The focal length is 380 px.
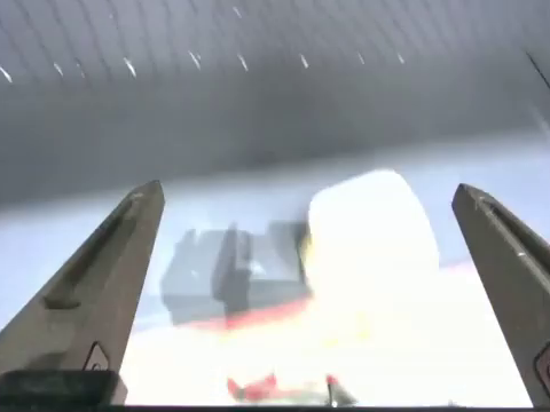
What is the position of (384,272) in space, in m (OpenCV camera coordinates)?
(0.081, 0.050, 0.271)

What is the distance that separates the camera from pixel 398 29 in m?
0.424

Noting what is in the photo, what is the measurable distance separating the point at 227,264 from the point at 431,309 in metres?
0.187

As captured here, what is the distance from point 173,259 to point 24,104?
25.4cm

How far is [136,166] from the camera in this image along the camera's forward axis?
1.254 feet

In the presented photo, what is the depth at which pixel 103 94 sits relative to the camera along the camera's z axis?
1.395ft

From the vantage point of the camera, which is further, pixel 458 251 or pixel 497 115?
pixel 497 115

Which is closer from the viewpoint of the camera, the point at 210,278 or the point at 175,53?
the point at 210,278

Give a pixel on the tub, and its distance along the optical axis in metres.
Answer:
[369, 234], 0.279 metres

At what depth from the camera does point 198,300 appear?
32.2 centimetres

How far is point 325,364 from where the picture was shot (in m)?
0.290

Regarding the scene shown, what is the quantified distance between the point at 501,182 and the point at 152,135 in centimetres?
37.9

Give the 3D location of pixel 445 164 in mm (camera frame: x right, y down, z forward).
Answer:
(187, -45, 403)

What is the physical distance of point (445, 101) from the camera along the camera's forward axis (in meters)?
0.449

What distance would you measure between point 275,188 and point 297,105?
11.4 centimetres

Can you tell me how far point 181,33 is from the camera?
1.277 feet

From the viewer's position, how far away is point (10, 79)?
0.401 meters
